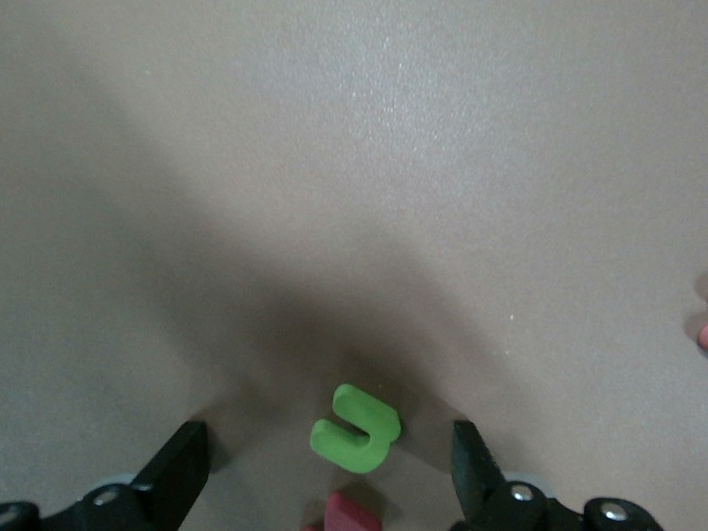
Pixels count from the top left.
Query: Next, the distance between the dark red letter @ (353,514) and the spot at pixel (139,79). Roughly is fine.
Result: 16 centimetres
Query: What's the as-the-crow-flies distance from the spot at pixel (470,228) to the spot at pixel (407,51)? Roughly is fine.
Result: 6 centimetres
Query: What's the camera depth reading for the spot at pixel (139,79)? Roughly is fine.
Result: 13 centimetres
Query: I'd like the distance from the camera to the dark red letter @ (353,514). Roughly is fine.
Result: 15 centimetres
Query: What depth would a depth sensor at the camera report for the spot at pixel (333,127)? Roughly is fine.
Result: 13 centimetres
